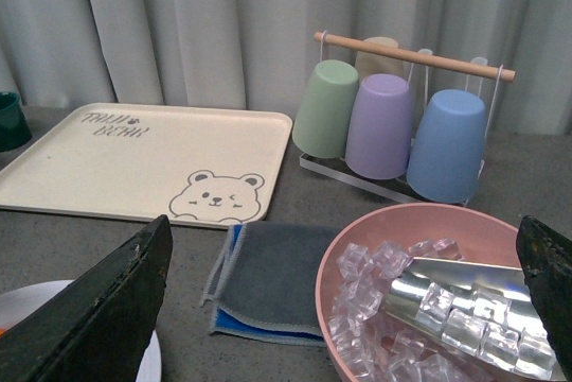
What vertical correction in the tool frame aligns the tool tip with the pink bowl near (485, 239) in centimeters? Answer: Down by 19.8 centimeters.
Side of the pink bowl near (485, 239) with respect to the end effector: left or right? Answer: Right.
